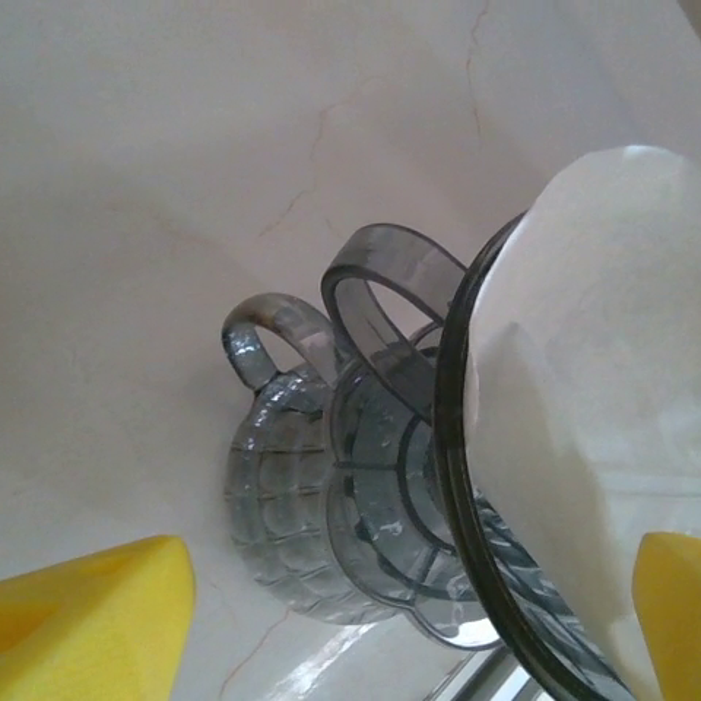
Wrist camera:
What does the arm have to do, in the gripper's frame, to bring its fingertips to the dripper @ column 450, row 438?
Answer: Right: 0.006 m, up: 0.020 m, forward: 0.006 m
